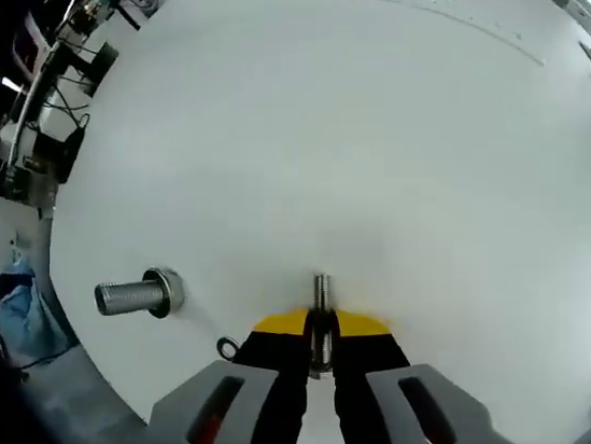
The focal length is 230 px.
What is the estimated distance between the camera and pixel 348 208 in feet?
0.43

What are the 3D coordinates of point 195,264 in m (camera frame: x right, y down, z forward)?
(-0.073, 0.031, 0.151)

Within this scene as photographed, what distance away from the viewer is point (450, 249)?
0.369 feet

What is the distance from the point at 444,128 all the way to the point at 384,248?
9.2cm

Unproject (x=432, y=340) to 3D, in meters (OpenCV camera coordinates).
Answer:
(0.082, 0.075, 0.108)

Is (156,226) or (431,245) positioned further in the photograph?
(156,226)

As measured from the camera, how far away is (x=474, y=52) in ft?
0.38

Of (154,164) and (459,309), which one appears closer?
(459,309)

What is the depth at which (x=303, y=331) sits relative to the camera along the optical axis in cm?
8.7

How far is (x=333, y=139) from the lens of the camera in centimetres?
13.8

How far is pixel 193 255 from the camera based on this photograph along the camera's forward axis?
0.501ft

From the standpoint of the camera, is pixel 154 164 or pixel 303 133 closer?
pixel 303 133

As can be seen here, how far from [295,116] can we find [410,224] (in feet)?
0.34

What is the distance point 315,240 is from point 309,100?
9.8cm

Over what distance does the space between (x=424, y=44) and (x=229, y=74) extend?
0.585ft

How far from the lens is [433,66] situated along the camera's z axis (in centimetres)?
12.5

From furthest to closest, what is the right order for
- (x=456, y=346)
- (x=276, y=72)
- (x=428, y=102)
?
(x=276, y=72), (x=428, y=102), (x=456, y=346)

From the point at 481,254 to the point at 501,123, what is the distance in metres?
0.10

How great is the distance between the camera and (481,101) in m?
0.11

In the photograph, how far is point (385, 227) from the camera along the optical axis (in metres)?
0.12

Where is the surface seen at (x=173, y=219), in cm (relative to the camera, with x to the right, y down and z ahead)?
(-9.6, -0.1, 16.1)

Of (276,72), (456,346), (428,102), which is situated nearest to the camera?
(456,346)

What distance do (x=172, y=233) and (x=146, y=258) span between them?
0.04 metres
